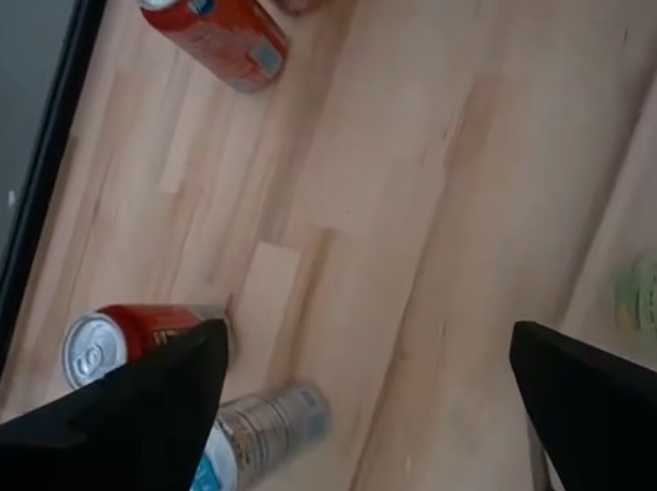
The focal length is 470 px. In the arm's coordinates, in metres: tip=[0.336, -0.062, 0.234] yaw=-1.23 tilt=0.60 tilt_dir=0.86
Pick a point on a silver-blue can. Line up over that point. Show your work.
Silver-blue can: at (257, 432)
Going straight down, the gripper lands at: (456, 341)
Error right in the image ≈ -0.104 m
Error up in the image ≈ -0.050 m
Image right, in the arm's axes = (cos(yaw), sin(yaw)) = (cos(-1.23), sin(-1.23)) = (0.334, -0.942)
Image up, in the arm's axes = (-sin(yaw), cos(yaw)) = (0.942, 0.334)
Move = error right × image right + error up × image up = -0.104 × (0.334, -0.942) + (-0.050) × (0.942, 0.334) = (-0.082, 0.081) m
Goal = tip + move = (0.336, -0.062) + (-0.082, 0.081) = (0.254, 0.019) m
Distance to move = √((-0.082)² + 0.081²) = 0.115 m
Lined up already (within 0.02 m)? 0.115 ≥ 0.02, so no
